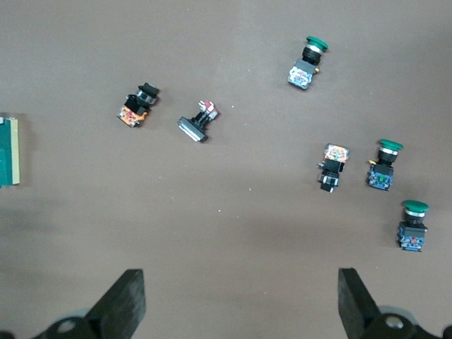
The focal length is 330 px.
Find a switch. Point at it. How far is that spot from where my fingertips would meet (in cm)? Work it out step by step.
Where the fingertips would meet: pixel (241, 280), depth ≈ 16.4 cm
Switch: pixel (2, 152), depth ≈ 57.8 cm
Ahead = object depth - fingertip depth = 57.8 - 16.4 = 41.4 cm
Right of the fingertips ≈ -44.8 cm
Down from the fingertips ≈ -7.2 cm
Straight-line distance = √(ahead² + right² + down²) = √(41.4² + (-44.8)² + (-7.2)²) = 61.4 cm
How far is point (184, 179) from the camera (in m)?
0.587
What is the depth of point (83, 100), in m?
0.589
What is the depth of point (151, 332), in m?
0.628
